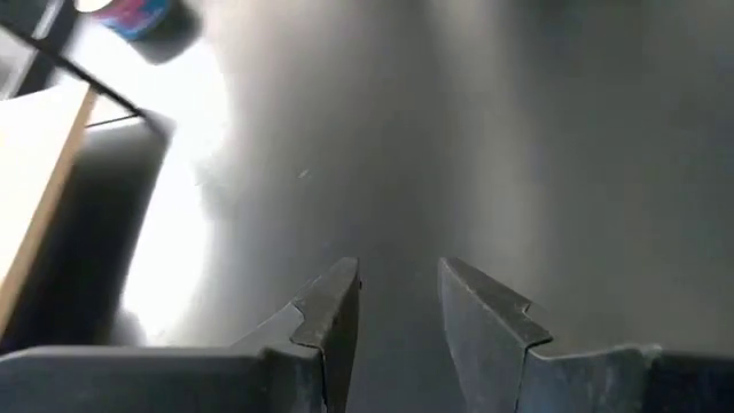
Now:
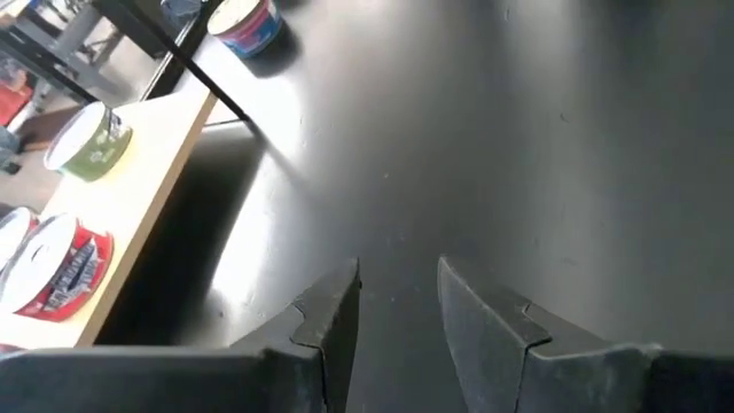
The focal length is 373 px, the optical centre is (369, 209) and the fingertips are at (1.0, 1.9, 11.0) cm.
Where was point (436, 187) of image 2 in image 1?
[362, 184]
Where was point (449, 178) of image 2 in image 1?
[374, 174]
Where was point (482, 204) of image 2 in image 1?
[412, 202]
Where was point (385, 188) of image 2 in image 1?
[308, 187]
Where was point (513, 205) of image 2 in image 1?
[444, 203]
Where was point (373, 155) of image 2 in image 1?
[292, 149]
